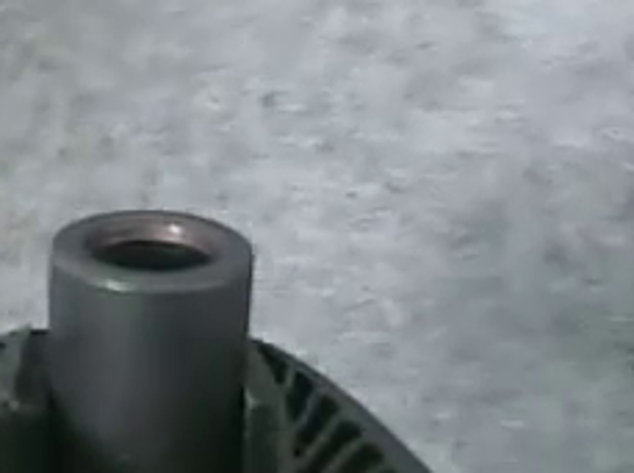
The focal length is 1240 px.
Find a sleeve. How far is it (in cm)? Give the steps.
Pixel: (148, 430)
Edges: (59, 415), (241, 422)
Size in the image = √((241 − 59)² + (422 − 415)²) = 182 px
True size ≈ 1.8 cm
Distance from the camera = focal length × true size / size in the image = 1240 × 1.8 / 182 = 12.3 cm
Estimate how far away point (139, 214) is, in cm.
13.5
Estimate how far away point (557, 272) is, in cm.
22.5
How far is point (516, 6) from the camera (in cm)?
24.5
